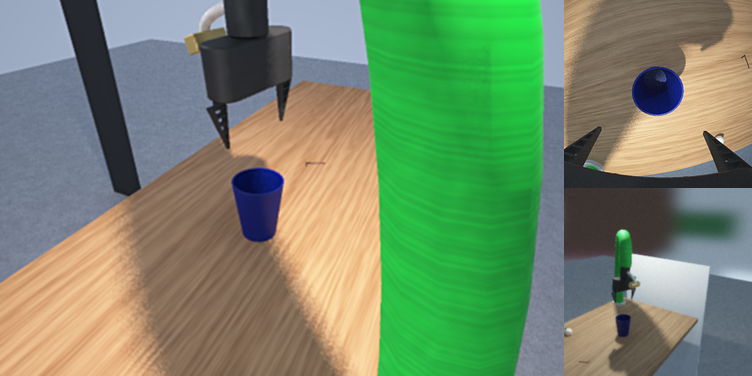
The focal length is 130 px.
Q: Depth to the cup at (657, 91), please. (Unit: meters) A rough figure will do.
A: About 0.29 m.
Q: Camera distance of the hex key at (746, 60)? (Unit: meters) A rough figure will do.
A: About 0.29 m.
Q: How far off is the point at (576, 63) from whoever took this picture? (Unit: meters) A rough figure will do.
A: About 0.26 m.
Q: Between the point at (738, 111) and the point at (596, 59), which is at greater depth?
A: The point at (738, 111).
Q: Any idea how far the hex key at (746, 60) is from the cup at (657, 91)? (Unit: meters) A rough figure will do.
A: About 0.27 m.
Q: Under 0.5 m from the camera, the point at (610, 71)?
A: Yep.
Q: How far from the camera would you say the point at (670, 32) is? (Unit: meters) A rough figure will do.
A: About 0.26 m.
